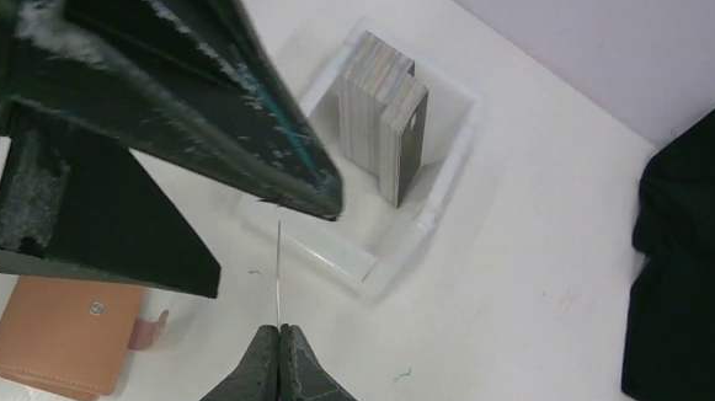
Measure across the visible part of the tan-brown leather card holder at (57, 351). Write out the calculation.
Physical size ≈ 7.9 cm
Edge pixels: (3, 311), (127, 349)
Size in pixels = √((127 − 3)² + (349 − 311)²) = 130 px
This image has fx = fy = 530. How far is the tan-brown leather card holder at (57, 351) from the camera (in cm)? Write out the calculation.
Depth = focal length × physical size ÷ size in pixels = 530 × 7.9 ÷ 130 = 32.2 cm
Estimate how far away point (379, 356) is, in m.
0.403
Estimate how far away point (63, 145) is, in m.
0.182
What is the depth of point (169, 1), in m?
0.116
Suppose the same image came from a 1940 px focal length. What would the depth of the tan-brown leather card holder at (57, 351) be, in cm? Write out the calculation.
Depth = focal length × physical size ÷ size in pixels = 1940 × 7.9 ÷ 130 = 117.9 cm
